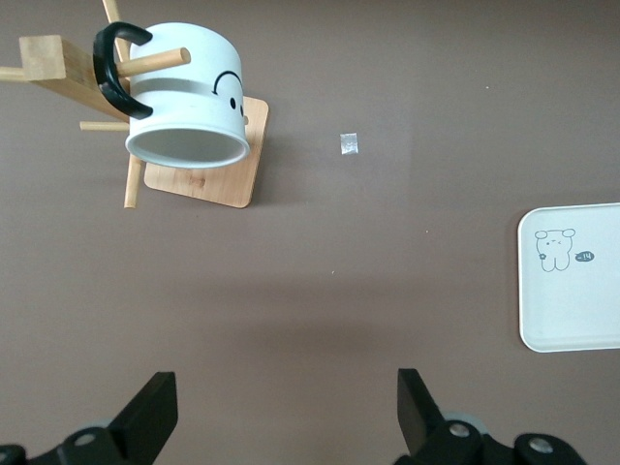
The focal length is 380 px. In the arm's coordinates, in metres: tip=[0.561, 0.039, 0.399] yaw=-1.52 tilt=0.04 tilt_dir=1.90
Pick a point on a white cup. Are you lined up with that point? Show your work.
White cup: at (184, 108)
Spot straight below the gripper: (316, 251)
Error right in the image ≈ -0.083 m
Error up in the image ≈ 0.143 m
Image right, in the arm's axes = (cos(yaw), sin(yaw)) = (cos(-1.52), sin(-1.52)) = (0.051, -0.999)
Image up, in the arm's axes = (-sin(yaw), cos(yaw)) = (0.999, 0.051)
Move = error right · image right + error up · image up = -0.083 · (0.051, -0.999) + 0.143 · (0.999, 0.051) = (0.139, 0.090) m
Goal = tip + move = (0.561, 0.039) + (0.139, 0.090) = (0.700, 0.129) m
Length of the move = √(0.139² + 0.090²) = 0.166 m
Lined up (within 0.02 m)? 0.166 ≥ 0.02, so no
